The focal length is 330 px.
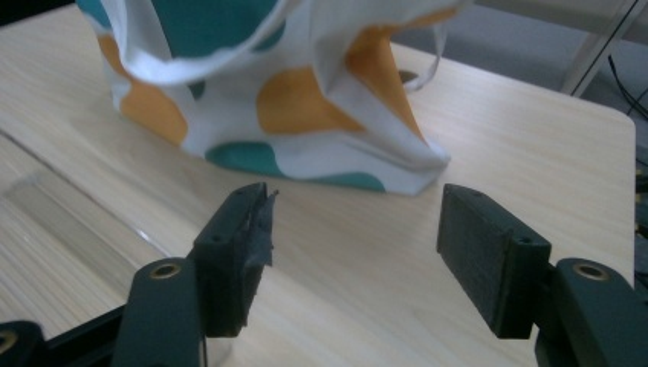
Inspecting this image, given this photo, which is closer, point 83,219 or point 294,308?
point 294,308

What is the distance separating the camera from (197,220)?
10.81 inches

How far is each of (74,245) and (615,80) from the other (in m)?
2.135

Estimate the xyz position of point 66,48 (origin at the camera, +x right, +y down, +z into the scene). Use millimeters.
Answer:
(-373, -197, 479)

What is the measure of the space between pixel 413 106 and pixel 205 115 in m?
0.230

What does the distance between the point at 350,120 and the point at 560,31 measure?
2344 millimetres

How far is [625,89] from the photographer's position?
1.521m

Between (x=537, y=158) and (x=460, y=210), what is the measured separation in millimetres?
299

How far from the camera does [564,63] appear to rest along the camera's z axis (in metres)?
1.723

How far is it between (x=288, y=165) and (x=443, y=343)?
18.2 centimetres

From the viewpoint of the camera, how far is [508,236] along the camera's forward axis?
70 mm

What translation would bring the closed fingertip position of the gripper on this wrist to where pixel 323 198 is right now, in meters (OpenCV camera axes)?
(-0.009, 0.006, 0.179)

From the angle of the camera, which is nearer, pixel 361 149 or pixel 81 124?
pixel 361 149

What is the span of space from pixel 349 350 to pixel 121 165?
0.269 metres

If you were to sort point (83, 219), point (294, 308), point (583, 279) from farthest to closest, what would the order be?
point (83, 219)
point (294, 308)
point (583, 279)

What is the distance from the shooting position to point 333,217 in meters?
0.277

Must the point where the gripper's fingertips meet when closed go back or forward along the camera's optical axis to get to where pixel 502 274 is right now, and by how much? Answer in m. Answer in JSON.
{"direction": "back", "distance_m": 0.042}

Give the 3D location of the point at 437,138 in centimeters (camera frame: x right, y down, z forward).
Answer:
(12.0, -4.7, 34.7)

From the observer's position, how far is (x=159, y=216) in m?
0.278

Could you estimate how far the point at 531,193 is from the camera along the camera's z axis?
298mm

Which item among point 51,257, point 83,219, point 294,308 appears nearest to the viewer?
point 294,308

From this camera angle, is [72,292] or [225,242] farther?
[72,292]

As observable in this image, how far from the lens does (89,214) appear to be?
0.279 metres

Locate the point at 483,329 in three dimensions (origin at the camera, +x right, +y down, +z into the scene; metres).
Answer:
(0.106, 0.097, 0.218)

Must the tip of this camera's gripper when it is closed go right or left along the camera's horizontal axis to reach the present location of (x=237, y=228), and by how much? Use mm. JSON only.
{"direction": "left", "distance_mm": 28}

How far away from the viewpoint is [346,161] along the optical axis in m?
0.285

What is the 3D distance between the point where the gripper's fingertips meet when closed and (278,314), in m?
0.144
